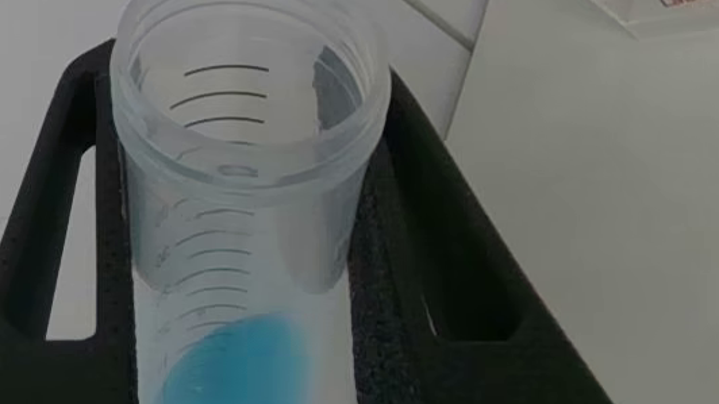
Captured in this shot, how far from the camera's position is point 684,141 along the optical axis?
1.277ft

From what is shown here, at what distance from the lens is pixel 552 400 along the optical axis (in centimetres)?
7.8

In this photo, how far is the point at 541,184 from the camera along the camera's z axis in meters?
0.43

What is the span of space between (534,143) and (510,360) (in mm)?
370

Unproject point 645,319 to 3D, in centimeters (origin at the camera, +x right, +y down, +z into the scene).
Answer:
(10.6, 4.3, 37.6)

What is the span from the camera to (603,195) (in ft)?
1.34

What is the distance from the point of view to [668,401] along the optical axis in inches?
14.12

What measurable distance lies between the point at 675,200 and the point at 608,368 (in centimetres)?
7.1

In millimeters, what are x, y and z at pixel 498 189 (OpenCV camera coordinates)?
(64, -7, 450)

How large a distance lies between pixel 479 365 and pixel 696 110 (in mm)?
338

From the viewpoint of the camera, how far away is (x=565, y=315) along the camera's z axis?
0.40m

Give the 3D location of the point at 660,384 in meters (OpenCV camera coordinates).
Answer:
(0.106, 0.065, 0.363)

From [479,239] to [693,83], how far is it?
1.079ft

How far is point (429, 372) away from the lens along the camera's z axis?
79mm

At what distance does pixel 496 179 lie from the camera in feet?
1.49

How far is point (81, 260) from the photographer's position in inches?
13.13
